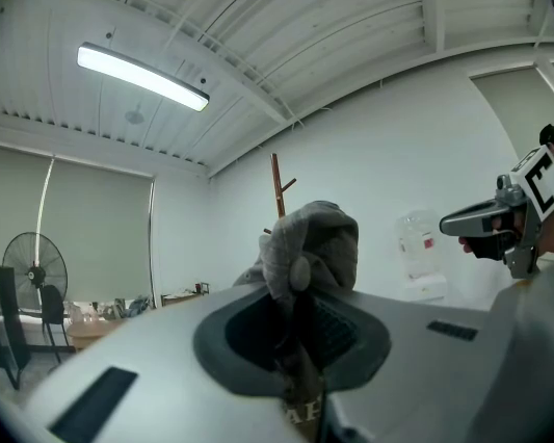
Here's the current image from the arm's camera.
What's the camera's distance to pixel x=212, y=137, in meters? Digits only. 2.004
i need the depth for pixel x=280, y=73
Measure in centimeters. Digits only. 116.9
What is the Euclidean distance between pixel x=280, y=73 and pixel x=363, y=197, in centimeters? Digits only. 147.7
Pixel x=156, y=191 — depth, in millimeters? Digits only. 2100
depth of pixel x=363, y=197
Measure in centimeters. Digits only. 128.2
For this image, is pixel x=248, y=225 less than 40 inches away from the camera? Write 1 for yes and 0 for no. 0
